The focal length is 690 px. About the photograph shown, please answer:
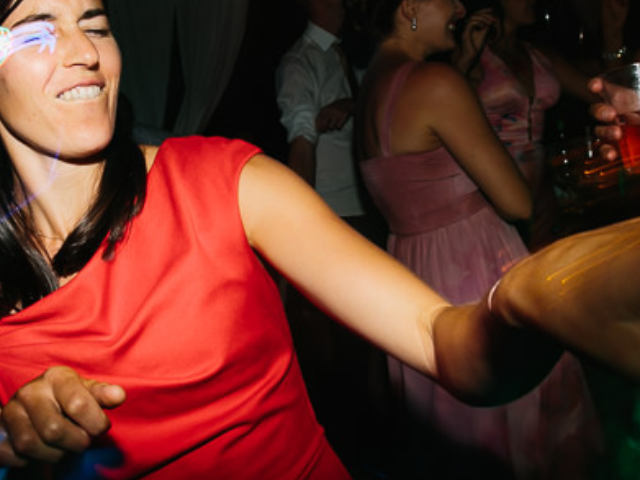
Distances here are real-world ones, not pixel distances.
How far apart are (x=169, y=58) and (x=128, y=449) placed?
6.51 metres

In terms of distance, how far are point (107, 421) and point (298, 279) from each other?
49cm

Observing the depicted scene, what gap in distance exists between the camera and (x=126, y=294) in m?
1.40

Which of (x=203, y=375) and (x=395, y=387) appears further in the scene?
(x=395, y=387)

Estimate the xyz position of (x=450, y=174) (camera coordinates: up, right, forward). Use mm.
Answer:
(279, 540, 3018)

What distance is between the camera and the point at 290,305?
5004 mm

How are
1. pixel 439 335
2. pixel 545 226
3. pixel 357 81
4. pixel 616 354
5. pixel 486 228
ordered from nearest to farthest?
pixel 616 354 → pixel 439 335 → pixel 486 228 → pixel 545 226 → pixel 357 81

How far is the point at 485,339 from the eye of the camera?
3.43ft

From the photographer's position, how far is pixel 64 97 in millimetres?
1451

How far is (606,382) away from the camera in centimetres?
345

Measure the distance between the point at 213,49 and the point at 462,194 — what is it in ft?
15.8

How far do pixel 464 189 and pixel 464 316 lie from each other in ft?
6.54

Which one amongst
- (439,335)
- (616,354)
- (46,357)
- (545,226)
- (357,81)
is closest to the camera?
(616,354)

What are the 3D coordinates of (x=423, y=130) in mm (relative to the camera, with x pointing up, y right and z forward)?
(452, 410, 2912)

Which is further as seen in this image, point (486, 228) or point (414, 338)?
point (486, 228)

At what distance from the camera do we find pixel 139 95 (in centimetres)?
726

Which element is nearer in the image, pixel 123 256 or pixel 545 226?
pixel 123 256

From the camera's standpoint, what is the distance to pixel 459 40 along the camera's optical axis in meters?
4.04

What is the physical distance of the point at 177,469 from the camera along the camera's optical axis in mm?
1369

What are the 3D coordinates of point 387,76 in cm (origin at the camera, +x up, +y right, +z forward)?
(70, 27, 301)

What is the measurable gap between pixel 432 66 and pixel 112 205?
178 cm

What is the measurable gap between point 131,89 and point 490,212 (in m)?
5.16

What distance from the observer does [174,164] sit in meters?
1.53
